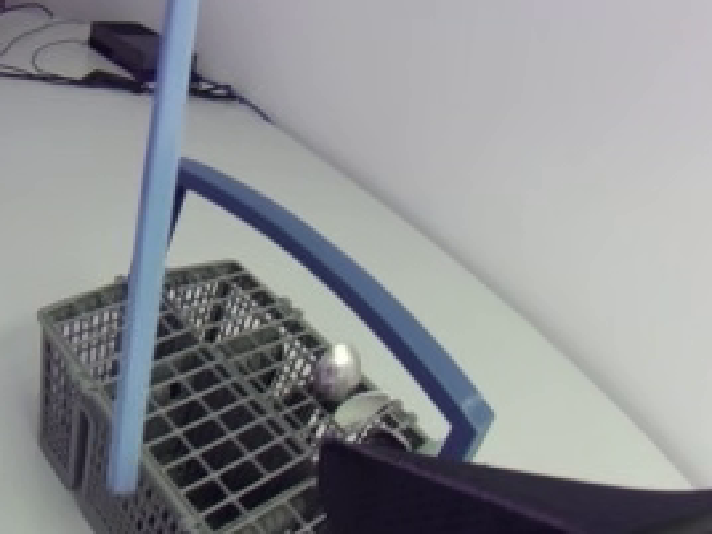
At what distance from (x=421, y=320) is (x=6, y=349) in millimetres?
425

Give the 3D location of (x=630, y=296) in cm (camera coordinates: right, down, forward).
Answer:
(33.4, 2.9, 66.9)

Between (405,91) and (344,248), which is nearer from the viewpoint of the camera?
(344,248)

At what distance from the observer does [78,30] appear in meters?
1.194

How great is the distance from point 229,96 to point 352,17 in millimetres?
295

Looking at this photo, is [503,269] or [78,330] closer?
[78,330]

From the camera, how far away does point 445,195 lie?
0.827 meters

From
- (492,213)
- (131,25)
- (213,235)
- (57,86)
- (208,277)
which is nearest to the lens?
(208,277)

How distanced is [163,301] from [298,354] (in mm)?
85

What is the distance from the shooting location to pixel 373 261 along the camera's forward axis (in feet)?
2.398

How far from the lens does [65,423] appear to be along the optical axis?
310mm

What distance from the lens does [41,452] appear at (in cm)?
34.8

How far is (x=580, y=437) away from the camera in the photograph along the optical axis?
1.959 ft

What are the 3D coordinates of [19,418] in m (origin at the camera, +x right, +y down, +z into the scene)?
(-0.229, 0.107, 0.364)

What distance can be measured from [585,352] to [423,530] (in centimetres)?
70.8

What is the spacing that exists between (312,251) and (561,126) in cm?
54.9

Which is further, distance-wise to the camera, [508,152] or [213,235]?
[508,152]

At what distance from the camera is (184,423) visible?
0.285 meters

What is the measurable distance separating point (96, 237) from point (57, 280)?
85mm

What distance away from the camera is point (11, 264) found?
0.489 metres

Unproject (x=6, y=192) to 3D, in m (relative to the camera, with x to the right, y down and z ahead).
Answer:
(-0.378, -0.087, 0.581)

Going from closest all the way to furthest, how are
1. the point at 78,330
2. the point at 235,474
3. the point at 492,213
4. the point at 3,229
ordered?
1. the point at 235,474
2. the point at 78,330
3. the point at 3,229
4. the point at 492,213

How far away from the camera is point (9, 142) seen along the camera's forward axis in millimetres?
676
